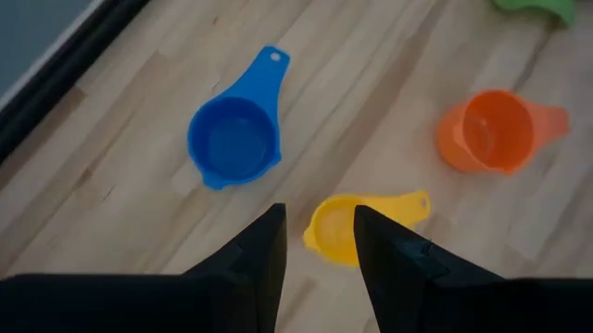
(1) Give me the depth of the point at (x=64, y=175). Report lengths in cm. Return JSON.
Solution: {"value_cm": 28.7}
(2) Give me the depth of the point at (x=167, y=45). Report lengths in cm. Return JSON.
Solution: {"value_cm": 30.9}
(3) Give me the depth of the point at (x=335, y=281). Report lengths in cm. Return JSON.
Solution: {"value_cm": 31.5}
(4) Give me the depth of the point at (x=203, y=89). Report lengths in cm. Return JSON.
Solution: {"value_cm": 31.1}
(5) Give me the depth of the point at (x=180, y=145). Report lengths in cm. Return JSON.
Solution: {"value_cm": 30.4}
